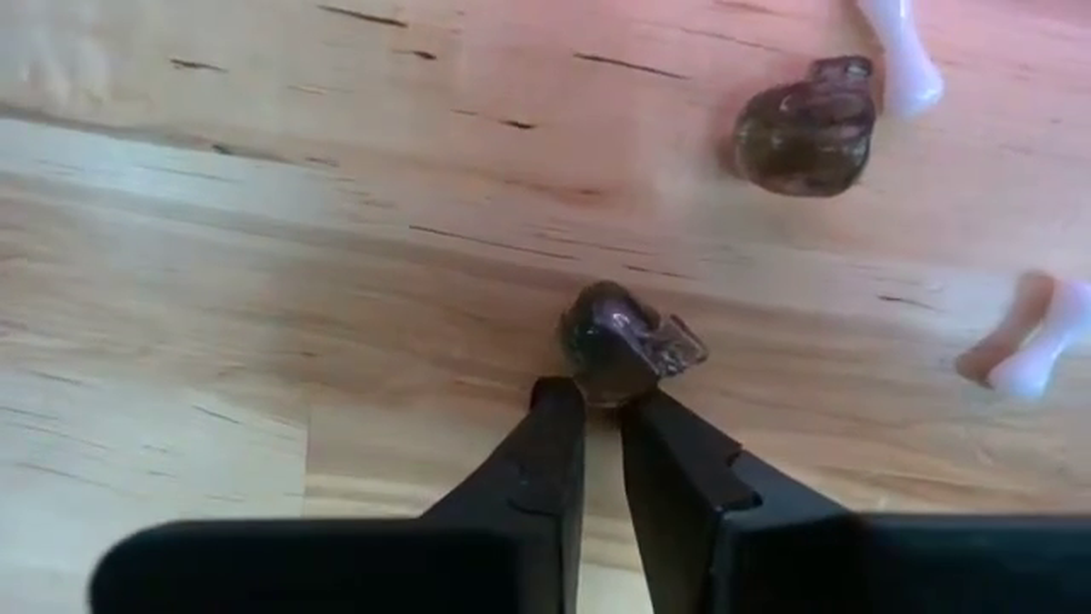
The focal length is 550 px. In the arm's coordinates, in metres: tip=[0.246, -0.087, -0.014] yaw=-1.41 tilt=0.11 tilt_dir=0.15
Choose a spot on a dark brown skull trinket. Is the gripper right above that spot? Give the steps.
Dark brown skull trinket: pixel (623, 341)
Going straight down, the gripper lands at: (609, 400)
Offset right in the image ≈ 0.001 m
Offset up in the image ≈ 0.014 m
Image right, in the arm's axes = (cos(yaw), sin(yaw)) = (cos(-1.41), sin(-1.41)) = (0.160, -0.987)
Image up, in the arm's axes = (-sin(yaw), cos(yaw)) = (0.987, 0.160)
Move = offset right * image right + offset up * image up = 0.001 * (0.160, -0.987) + 0.014 * (0.987, 0.160) = (0.014, 0.001) m
Goal = tip + move = (0.246, -0.087) + (0.014, 0.001) = (0.260, -0.086) m
Length of the move = sqrt(0.014^2 + 0.001^2) = 0.014 m
Lined up (within 0.02 m)? 0.014 < 0.02, so yes
